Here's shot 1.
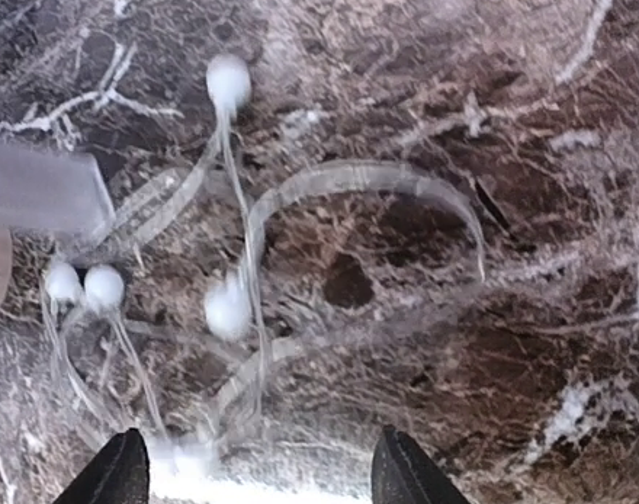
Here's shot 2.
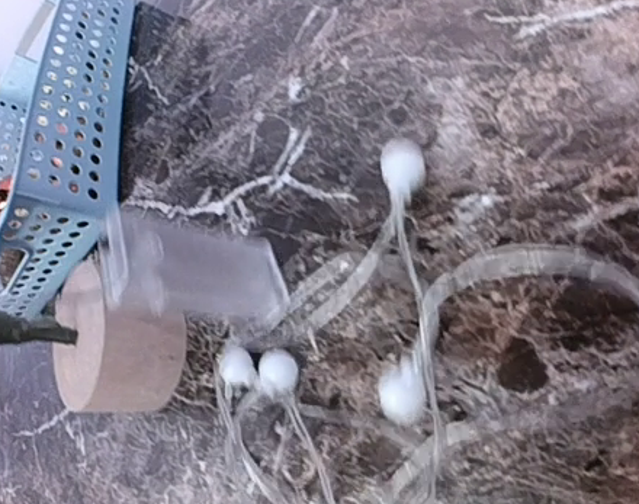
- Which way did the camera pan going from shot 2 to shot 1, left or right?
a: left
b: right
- b
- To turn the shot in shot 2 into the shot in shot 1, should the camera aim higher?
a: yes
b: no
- b
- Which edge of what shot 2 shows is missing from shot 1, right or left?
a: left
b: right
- a
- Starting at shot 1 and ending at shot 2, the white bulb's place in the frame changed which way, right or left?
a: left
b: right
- b
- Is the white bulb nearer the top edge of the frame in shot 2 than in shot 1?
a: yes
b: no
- b
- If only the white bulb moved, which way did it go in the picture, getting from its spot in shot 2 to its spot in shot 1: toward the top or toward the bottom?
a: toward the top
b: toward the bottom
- a
